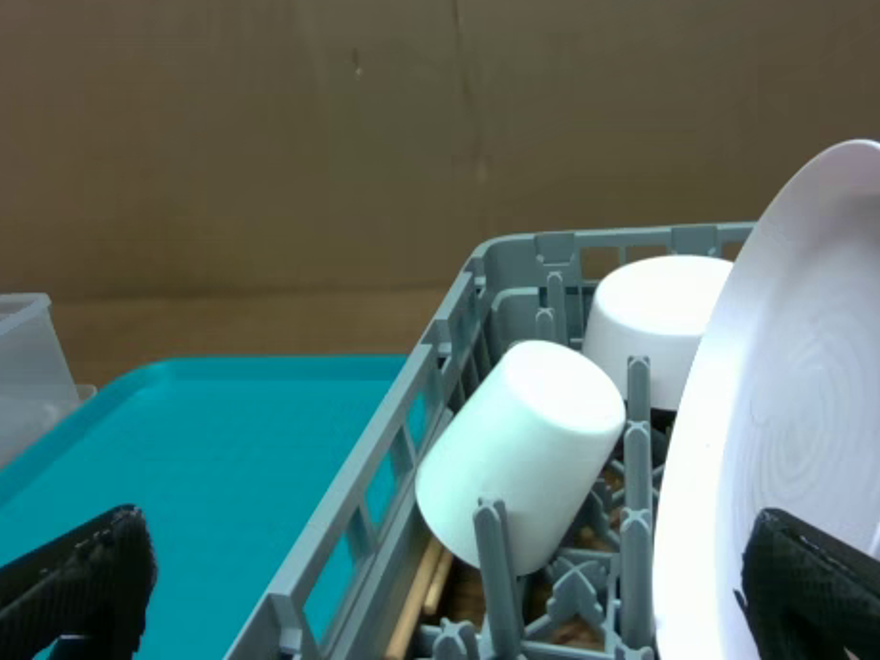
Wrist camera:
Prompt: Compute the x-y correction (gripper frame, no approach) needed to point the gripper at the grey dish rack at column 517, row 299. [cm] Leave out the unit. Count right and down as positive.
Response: (5.2, 11.5)

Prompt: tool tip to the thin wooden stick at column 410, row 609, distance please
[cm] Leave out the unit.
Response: 19.7

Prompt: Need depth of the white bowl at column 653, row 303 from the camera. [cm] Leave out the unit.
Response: 34.4

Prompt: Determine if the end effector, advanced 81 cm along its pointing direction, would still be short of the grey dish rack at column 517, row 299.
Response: Nope

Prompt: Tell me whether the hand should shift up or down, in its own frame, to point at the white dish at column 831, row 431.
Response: down

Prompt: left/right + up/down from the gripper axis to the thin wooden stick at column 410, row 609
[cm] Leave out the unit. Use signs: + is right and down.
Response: (-1.6, 15.7)

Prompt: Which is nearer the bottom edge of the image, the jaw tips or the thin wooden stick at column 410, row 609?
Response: The thin wooden stick at column 410, row 609

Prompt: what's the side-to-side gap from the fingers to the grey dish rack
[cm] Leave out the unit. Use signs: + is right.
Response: 5.2

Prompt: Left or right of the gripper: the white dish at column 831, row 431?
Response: right

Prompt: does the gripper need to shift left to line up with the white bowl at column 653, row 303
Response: Nope

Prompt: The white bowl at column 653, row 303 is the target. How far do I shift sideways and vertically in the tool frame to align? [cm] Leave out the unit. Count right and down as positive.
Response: (11.3, 6.7)

